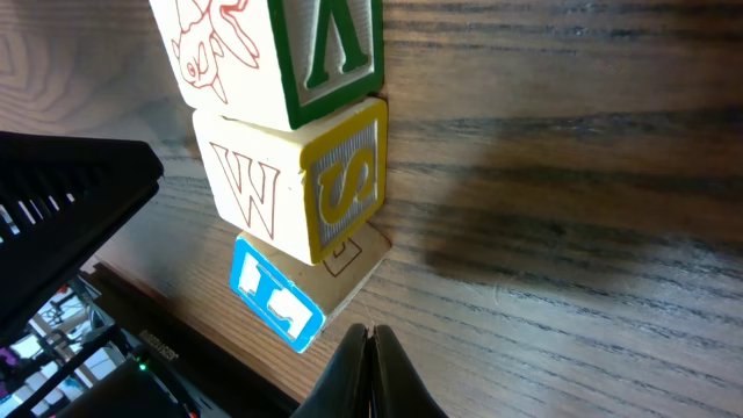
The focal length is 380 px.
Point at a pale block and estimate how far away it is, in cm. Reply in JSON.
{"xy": [295, 180], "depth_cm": 7.0}
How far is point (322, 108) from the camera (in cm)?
6.8
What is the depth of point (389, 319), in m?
0.13
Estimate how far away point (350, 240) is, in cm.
10.2
